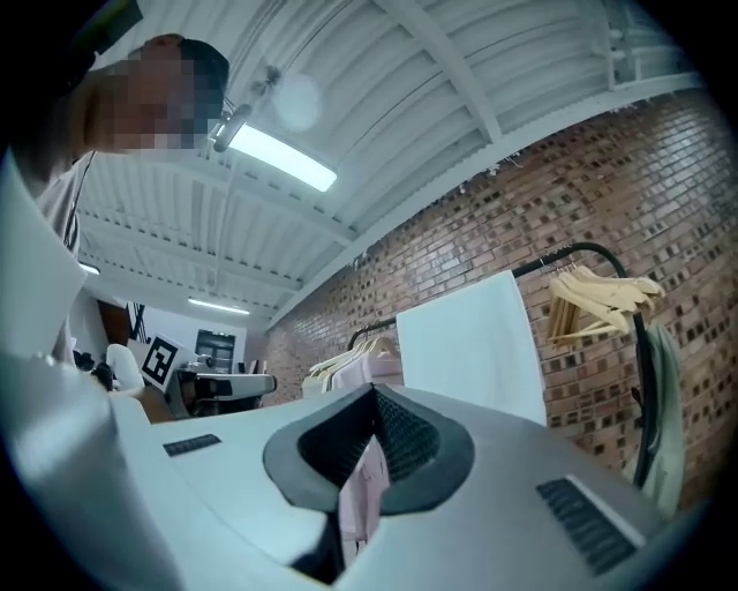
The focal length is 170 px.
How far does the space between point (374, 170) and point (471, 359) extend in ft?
5.38

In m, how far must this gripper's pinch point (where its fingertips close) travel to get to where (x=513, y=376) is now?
0.45

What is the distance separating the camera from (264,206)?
133.8 centimetres

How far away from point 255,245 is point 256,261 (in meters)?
0.40

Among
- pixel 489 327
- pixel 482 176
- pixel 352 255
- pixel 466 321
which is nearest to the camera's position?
pixel 489 327

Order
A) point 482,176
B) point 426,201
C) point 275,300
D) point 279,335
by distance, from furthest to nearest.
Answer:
point 275,300 → point 279,335 → point 426,201 → point 482,176

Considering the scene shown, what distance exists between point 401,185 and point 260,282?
8.202ft

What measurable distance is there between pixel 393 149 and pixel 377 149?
135mm

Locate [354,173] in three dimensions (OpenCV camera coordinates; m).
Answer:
(-0.165, -1.141, 1.366)

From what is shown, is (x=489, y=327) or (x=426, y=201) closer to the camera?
(x=489, y=327)

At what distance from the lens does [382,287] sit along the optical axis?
1.38 meters

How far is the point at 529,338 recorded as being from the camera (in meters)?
0.33

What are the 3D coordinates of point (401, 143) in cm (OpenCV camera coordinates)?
(23.9, -128.3, 113.4)

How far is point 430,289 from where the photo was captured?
1058mm

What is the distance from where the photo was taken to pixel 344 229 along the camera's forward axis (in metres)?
1.91

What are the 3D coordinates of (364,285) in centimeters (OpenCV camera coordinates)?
(-7.0, -12.5, 154.3)

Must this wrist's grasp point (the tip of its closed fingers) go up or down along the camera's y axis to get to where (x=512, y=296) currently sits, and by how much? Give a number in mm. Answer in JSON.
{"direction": "up", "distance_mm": 63}

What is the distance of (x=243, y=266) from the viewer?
7.695 feet

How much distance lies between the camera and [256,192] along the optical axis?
48.33 inches

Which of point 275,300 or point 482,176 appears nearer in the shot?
point 482,176

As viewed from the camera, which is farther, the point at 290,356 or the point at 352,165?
the point at 290,356

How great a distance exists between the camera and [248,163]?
3.559 feet

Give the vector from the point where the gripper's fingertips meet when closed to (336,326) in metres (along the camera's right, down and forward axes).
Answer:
(-0.365, 0.215, 1.620)

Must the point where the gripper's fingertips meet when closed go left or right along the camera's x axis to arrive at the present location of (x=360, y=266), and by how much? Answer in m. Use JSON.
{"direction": "left", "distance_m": 0.115}

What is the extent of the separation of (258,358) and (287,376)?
7.120ft

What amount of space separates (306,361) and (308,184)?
75.63 inches

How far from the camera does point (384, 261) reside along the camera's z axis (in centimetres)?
142.9
